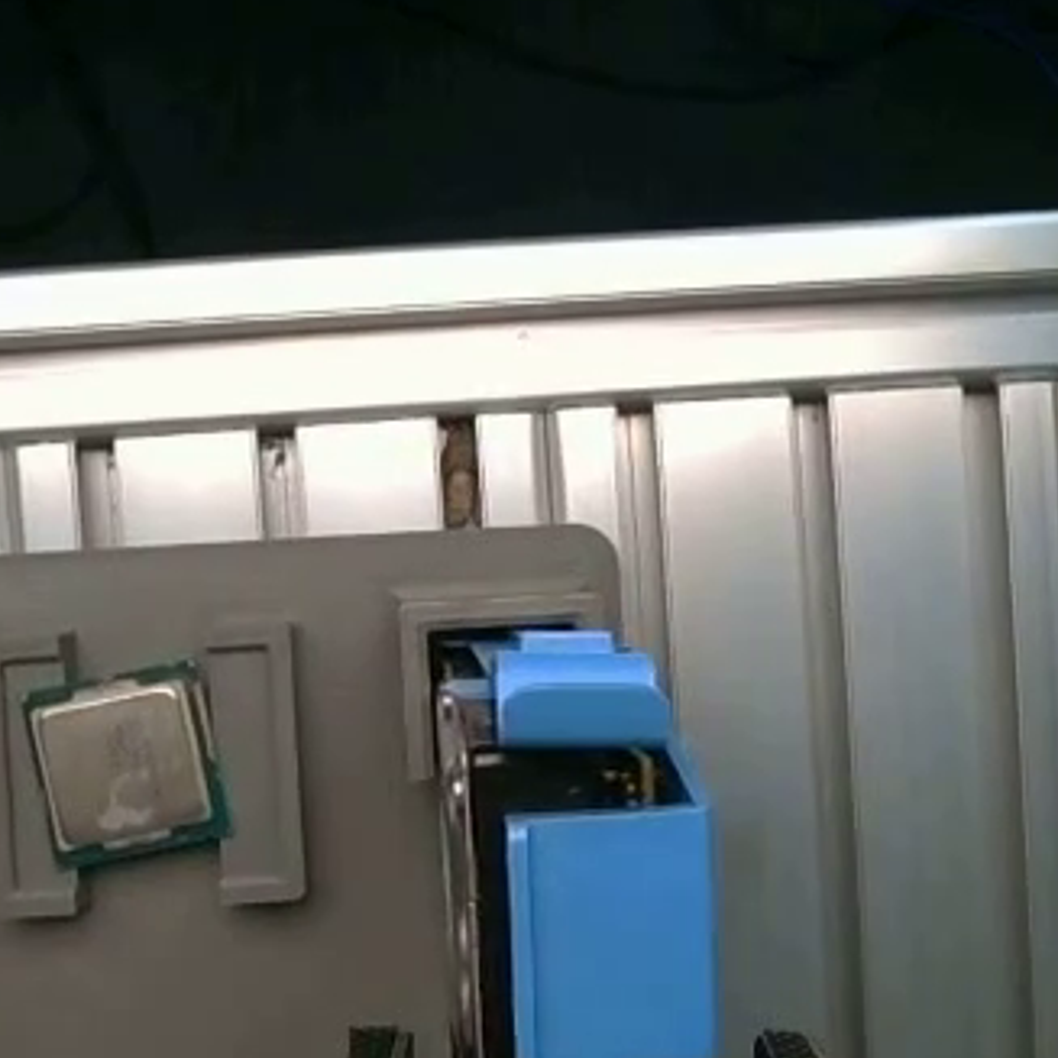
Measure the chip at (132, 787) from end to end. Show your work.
Physical span ≈ 3.6 cm
Opposite edges: (111, 680), (145, 851)
Span in the image = sqrt((145 - 111)^2 + (851 - 680)^2) = 174 px
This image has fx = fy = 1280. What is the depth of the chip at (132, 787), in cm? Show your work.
Distance from the camera = focal length * physical span / span in the image = 1280 * 3.6 / 174 = 26.5 cm
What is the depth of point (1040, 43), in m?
1.10
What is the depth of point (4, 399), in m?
0.28
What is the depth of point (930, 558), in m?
0.29
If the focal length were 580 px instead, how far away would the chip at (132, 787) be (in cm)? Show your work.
Distance from the camera = focal length * physical span / span in the image = 580 * 3.6 / 174 = 12.0 cm
